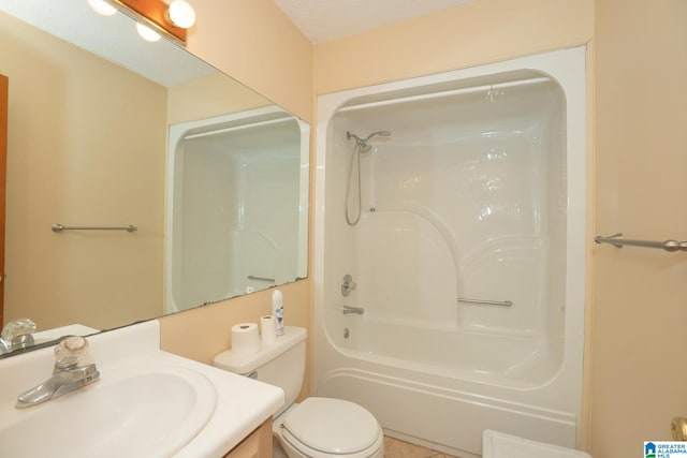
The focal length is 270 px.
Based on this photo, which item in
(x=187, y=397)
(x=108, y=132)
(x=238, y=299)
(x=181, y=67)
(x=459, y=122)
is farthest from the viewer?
(x=459, y=122)

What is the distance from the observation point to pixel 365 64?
1622mm

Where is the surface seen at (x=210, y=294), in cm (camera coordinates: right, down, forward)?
(-57, 28, 116)

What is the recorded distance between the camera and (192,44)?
3.36ft

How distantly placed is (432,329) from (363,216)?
106 centimetres

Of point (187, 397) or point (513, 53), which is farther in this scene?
point (513, 53)

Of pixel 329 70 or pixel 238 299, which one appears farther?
pixel 329 70

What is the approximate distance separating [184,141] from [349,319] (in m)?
1.62

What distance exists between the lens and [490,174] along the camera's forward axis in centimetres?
208

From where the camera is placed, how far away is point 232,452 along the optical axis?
0.57 meters

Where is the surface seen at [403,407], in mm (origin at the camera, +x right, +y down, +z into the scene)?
(325, 971, 1468)

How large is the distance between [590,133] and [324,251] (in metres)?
1.47

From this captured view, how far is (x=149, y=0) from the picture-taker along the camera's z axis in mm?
889

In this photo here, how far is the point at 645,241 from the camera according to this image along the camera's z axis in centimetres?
78

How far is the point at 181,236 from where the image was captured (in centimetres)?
111

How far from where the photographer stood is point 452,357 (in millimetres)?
1949

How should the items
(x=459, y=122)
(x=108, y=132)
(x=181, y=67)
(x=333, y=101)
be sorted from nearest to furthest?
(x=108, y=132) → (x=181, y=67) → (x=333, y=101) → (x=459, y=122)

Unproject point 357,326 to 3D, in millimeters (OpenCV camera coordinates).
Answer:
(117, 790, 2180)

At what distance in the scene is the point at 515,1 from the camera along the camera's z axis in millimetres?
1310

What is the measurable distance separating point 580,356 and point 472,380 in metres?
0.48

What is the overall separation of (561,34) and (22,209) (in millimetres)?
2080

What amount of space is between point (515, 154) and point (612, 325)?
4.43ft

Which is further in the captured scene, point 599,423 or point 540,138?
point 540,138
